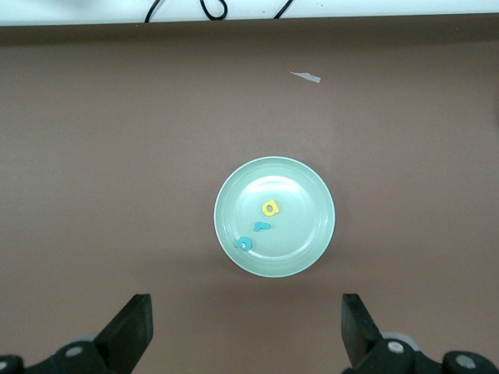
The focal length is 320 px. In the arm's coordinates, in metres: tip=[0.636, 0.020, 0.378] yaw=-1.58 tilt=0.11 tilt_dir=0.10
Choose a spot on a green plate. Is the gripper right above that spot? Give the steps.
Green plate: pixel (283, 250)
Where the gripper would land: (265, 221)
Offset right in the picture ≈ 0.028 m
Offset up in the picture ≈ -0.049 m
Picture right, in the arm's axes = (cos(yaw), sin(yaw)) = (cos(-1.58), sin(-1.58)) = (-0.009, -1.000)
Picture up, in the arm's axes = (-sin(yaw), cos(yaw)) = (1.000, -0.009)
Move = offset right × picture right + offset up × picture up = 0.028 × (-0.009, -1.000) + (-0.049) × (1.000, -0.009) = (-0.049, -0.028) m
New position = tip + move = (0.636, 0.020) + (-0.049, -0.028) = (0.587, -0.008) m
Distance to move = √((-0.049)² + (-0.028)²) = 0.056 m
Lined up (within 0.02 m)? 0.056 ≥ 0.02, so no
